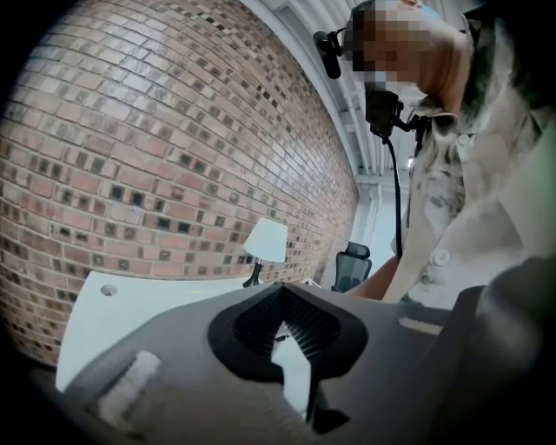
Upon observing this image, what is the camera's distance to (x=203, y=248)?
19.42 inches

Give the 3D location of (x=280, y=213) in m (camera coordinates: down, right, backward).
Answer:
(-0.044, 0.003, -0.808)

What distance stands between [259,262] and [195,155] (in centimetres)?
53.1

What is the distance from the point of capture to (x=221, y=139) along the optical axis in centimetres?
45.5

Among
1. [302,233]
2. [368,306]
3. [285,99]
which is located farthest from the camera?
[302,233]

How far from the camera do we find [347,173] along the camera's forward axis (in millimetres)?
1797

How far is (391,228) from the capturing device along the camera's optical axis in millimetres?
2119

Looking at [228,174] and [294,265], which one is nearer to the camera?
[228,174]

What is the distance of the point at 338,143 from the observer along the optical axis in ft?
4.41

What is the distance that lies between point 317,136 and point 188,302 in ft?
4.34

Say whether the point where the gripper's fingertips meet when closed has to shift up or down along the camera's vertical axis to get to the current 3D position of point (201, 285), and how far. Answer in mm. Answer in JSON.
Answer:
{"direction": "down", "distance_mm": 217}

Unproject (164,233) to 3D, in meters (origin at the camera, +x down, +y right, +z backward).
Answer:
(0.045, -0.403, -0.373)

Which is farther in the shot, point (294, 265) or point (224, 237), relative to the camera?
point (294, 265)

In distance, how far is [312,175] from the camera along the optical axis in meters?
1.01

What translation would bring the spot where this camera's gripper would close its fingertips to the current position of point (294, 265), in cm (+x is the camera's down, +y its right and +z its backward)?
(33.2, 12.2, -97.4)

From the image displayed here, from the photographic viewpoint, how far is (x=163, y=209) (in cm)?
35.9

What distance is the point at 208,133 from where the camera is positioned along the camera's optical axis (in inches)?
16.06

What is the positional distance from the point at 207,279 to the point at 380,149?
229.8 centimetres

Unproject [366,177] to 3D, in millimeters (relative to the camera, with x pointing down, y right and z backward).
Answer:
(-799, 1613, -2130)

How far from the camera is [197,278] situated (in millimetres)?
488

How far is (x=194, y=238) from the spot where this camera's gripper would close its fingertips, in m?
0.49

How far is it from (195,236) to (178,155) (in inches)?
12.11

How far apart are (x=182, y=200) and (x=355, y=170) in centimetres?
258.8

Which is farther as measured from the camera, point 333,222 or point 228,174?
point 333,222

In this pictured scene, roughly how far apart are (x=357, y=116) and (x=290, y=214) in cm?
148.5

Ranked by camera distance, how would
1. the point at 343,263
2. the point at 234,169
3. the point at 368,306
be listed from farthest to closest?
the point at 343,263
the point at 234,169
the point at 368,306

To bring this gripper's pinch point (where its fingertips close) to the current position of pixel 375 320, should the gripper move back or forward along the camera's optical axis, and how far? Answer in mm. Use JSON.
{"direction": "back", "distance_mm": 61}
